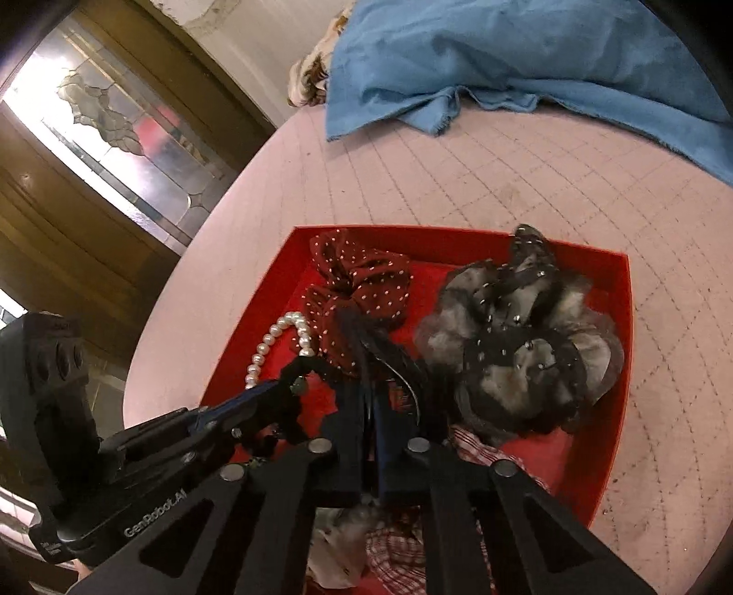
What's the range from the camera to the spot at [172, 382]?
28.1 centimetres
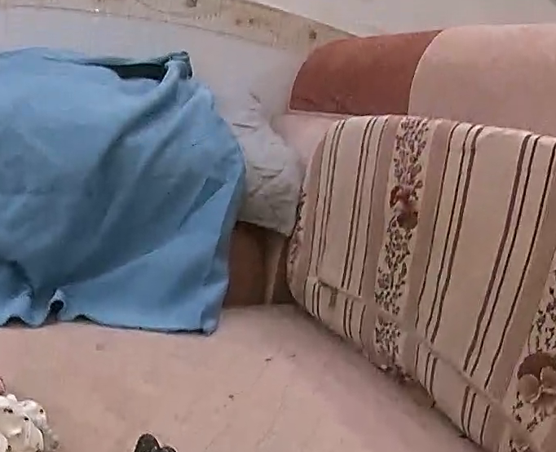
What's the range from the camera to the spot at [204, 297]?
68.6 centimetres
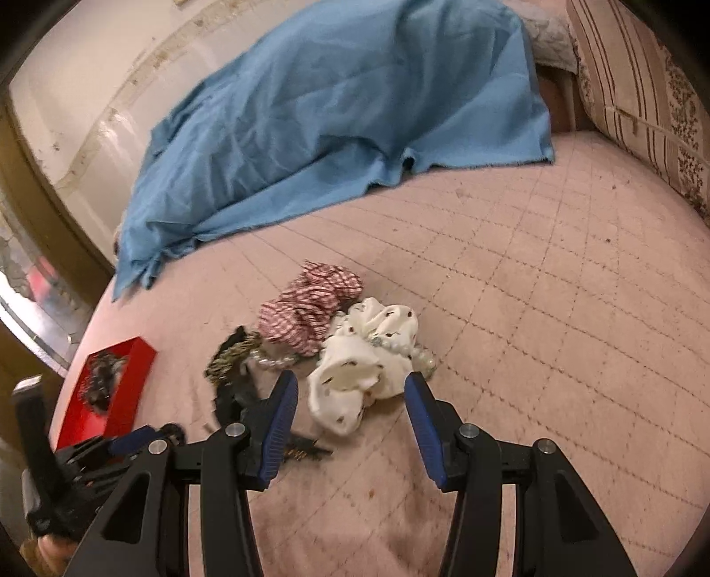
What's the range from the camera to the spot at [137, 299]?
45.6 centimetres
